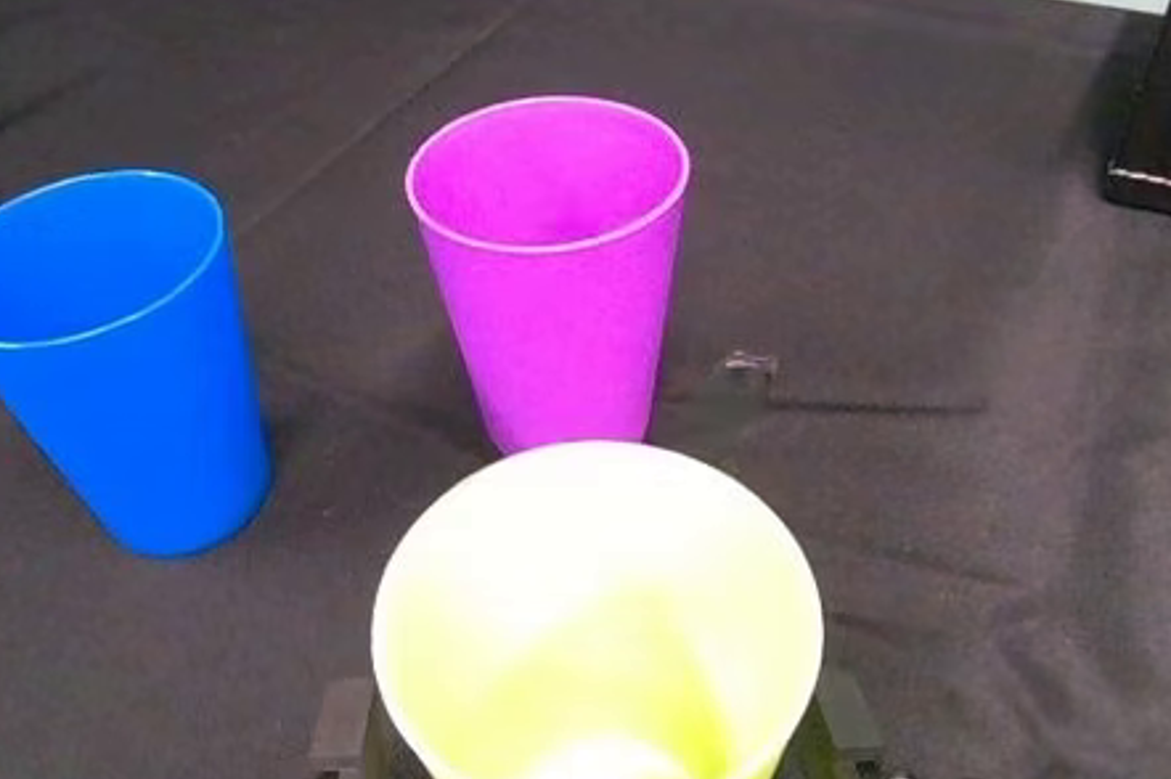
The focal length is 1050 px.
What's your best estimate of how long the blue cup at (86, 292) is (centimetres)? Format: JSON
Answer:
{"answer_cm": 9.3}
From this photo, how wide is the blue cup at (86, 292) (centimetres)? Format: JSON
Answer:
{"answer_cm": 5.6}
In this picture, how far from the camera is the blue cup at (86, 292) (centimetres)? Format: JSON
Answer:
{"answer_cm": 26.0}
